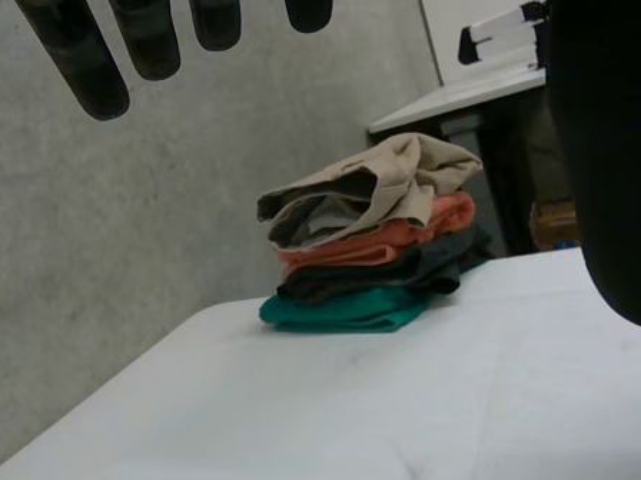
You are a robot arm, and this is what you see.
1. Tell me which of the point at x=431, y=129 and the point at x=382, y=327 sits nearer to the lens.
The point at x=382, y=327
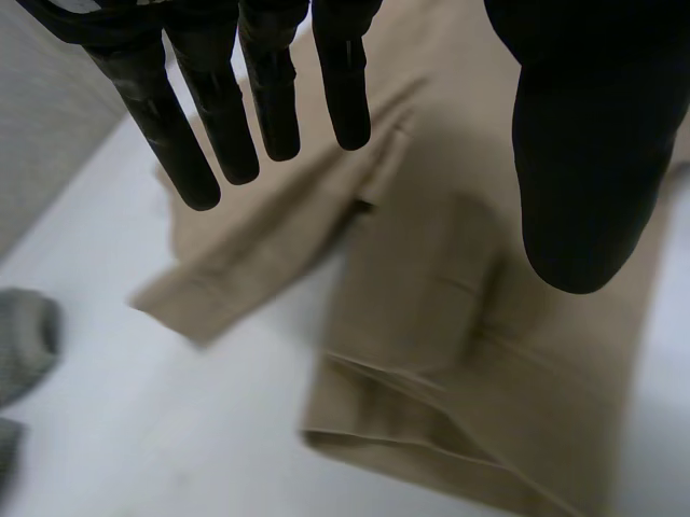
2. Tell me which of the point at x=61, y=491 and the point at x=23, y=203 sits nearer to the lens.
The point at x=61, y=491
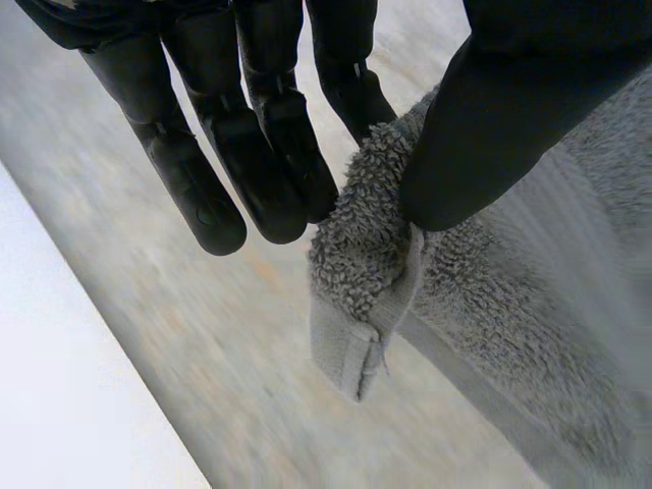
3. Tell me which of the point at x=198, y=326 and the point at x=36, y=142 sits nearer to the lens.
The point at x=198, y=326
